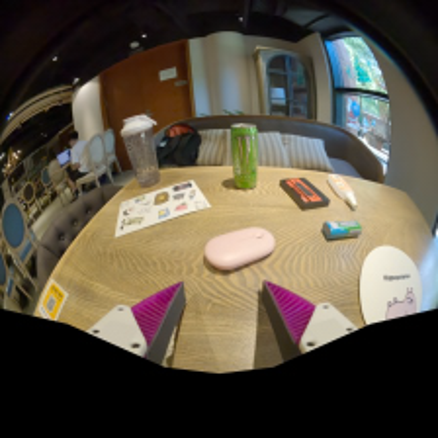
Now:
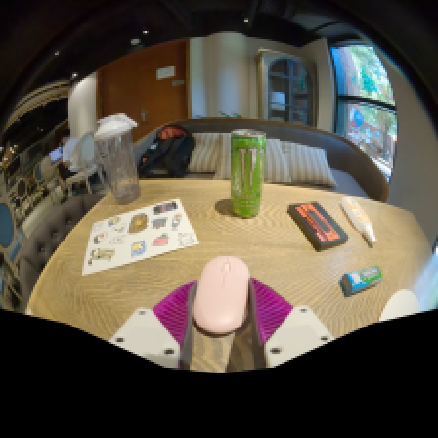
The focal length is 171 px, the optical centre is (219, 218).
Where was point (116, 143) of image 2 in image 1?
[140, 138]
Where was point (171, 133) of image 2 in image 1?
[178, 132]
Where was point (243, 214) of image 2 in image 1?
[243, 186]
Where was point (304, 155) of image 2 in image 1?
[302, 146]
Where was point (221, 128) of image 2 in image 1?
[224, 124]
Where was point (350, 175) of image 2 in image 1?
[349, 162]
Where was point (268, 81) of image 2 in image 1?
[268, 77]
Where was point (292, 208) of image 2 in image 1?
[282, 181]
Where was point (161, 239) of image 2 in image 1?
[181, 206]
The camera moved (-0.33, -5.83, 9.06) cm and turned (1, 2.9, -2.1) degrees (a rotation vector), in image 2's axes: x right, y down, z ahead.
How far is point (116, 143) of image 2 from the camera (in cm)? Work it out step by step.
Match in image 1: (140, 138)
Lens distortion: too large to triangulate
Depth ~ 27.7 cm
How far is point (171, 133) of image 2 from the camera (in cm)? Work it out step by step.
Match in image 1: (178, 132)
Lens distortion: too large to triangulate
Depth ~ 123.0 cm
